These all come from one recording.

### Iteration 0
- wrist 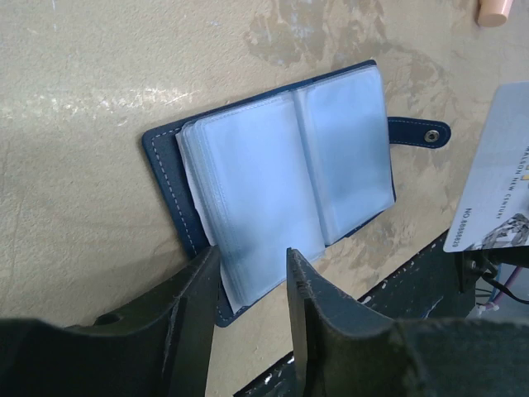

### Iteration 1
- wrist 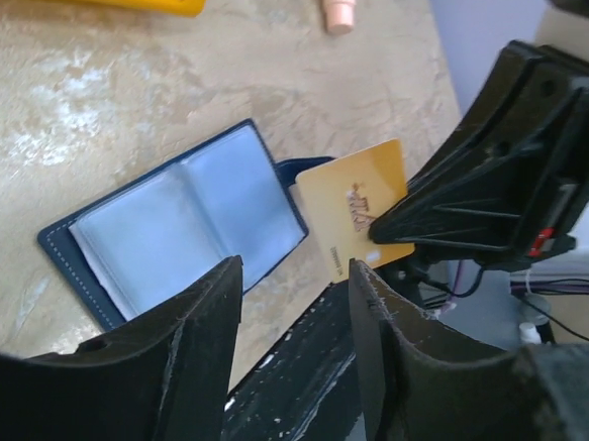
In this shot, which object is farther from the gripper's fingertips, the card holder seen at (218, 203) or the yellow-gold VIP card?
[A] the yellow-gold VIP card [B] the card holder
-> [B] the card holder
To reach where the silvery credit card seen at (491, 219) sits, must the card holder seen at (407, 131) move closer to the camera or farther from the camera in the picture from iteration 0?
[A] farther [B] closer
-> [B] closer
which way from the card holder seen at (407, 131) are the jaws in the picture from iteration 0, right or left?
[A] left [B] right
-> [A] left
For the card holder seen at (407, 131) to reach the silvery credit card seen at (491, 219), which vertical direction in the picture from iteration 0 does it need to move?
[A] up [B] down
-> [B] down
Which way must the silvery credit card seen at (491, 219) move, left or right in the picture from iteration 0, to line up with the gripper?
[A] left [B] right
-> [A] left
